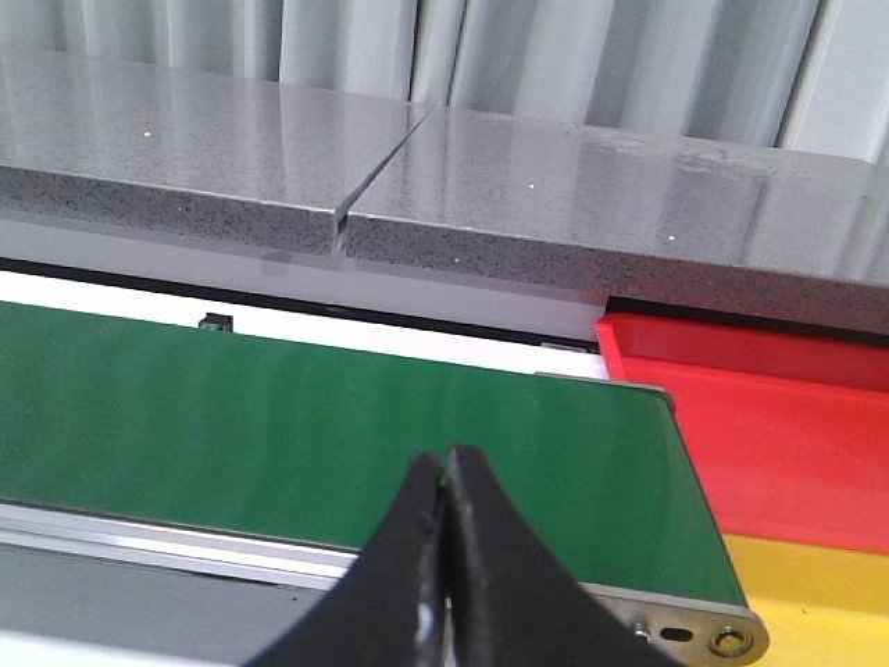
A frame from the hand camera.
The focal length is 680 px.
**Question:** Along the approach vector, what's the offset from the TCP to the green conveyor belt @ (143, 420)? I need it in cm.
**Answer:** 17.5cm

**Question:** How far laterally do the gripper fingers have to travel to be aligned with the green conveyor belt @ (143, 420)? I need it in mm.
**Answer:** 138mm left

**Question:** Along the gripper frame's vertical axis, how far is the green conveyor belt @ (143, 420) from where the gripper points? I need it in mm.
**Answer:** 81mm down

